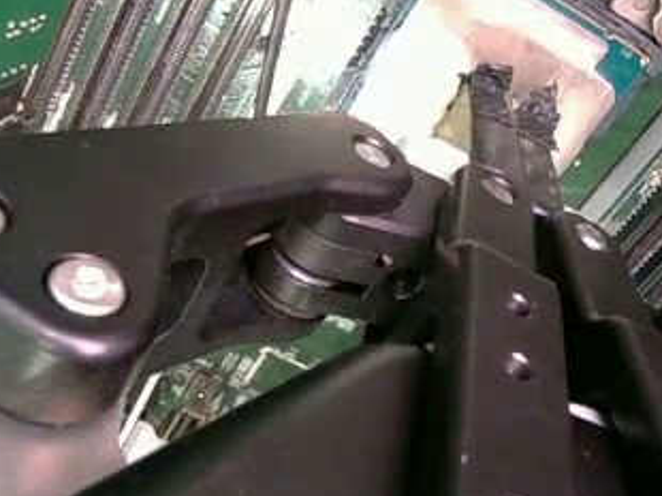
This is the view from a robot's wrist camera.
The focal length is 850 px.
[INFO] closest between point (415, 490) and point (144, 48): Point (415, 490).
[INFO] camera proximity point (532, 236) vs point (609, 60): Point (532, 236).
[INFO] point (415, 490) distance from point (18, 373): 3.3 centimeters.
[INFO] range point (99, 430) to point (532, 236): 6.3 centimeters.
